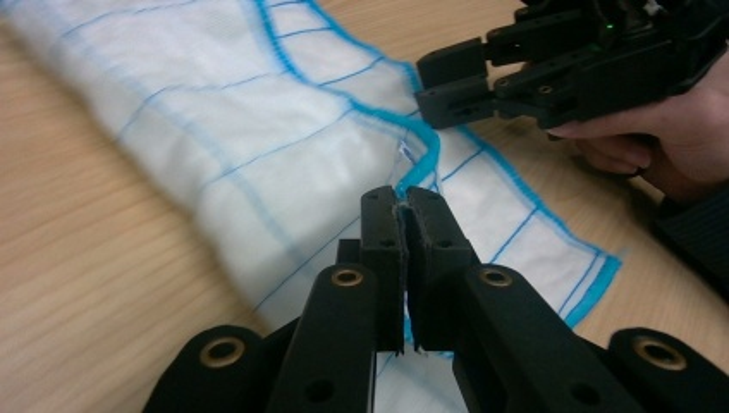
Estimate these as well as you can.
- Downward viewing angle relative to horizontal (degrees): 51 degrees
